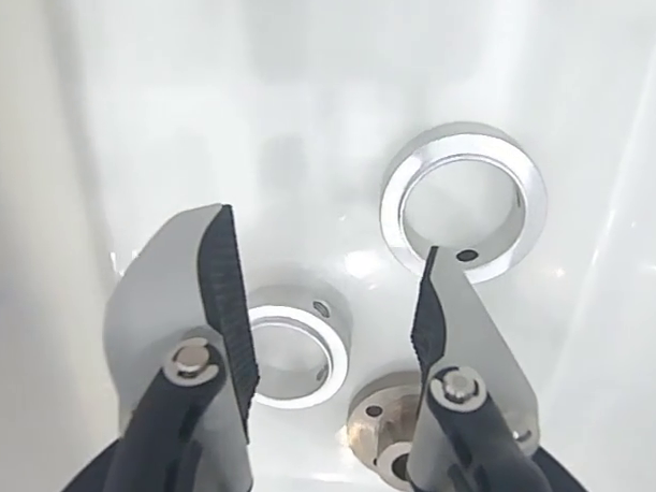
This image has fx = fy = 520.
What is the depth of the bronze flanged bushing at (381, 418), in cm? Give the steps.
True span ≈ 3.9 cm
Edge pixels: (375, 474), (386, 374)
Apparent span = √((386 - 375)² + (474 - 374)²) = 101 px
Depth = focal length · true span / apparent span = 520 · 3.9 / 101 = 20.1 cm
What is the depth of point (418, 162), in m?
0.154
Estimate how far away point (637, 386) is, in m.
0.195
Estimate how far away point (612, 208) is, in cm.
16.4
